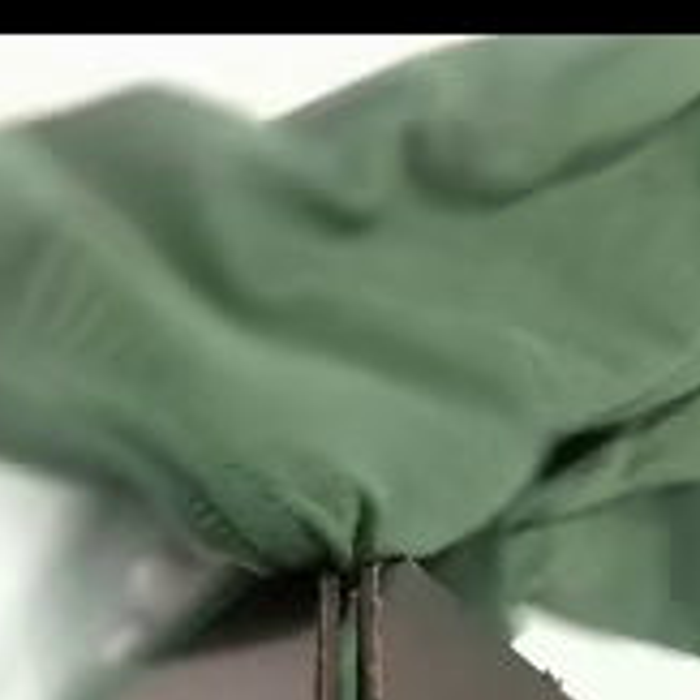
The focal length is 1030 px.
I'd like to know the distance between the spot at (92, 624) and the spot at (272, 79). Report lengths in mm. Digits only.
156
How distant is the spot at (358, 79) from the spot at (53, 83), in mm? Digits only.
95
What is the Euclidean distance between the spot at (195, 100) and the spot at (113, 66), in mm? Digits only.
23
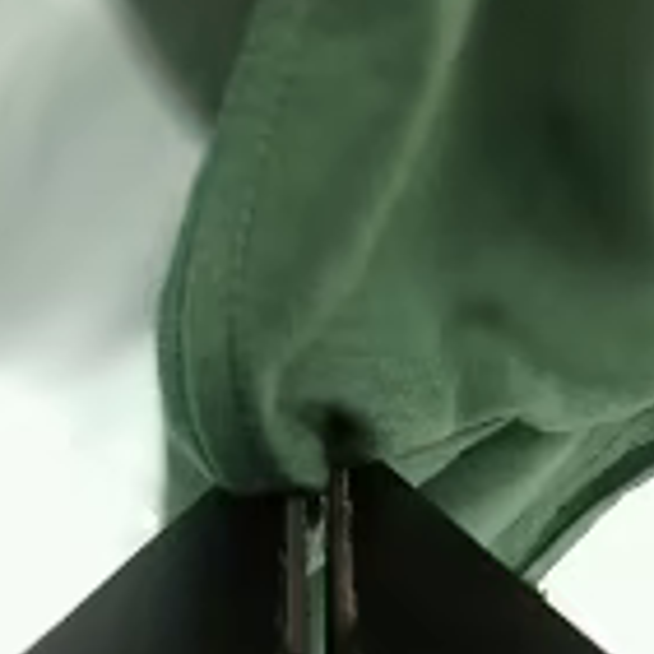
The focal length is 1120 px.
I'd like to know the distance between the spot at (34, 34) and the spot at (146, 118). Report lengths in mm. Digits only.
22
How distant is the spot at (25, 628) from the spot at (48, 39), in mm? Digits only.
95
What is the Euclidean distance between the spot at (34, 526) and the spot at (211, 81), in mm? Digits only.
77
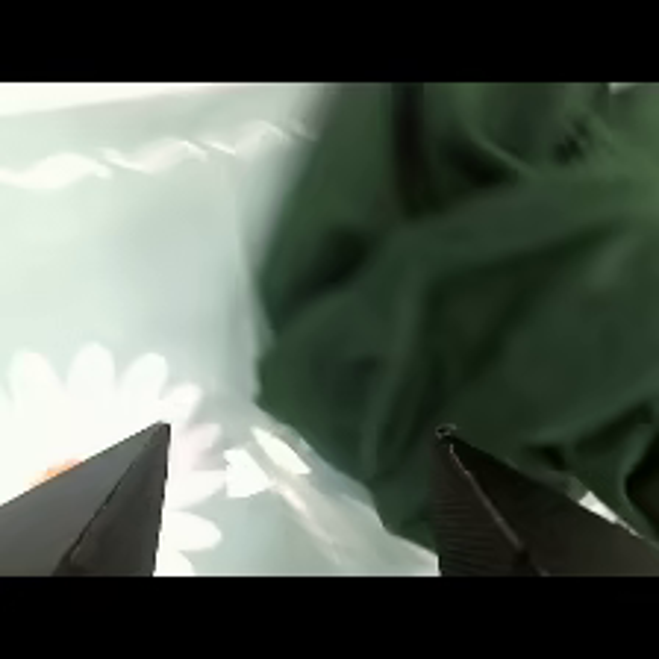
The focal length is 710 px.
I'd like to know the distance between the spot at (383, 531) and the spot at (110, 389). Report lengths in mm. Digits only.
161
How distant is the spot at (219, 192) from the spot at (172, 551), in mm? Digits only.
139
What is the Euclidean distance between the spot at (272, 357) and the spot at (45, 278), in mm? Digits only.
92
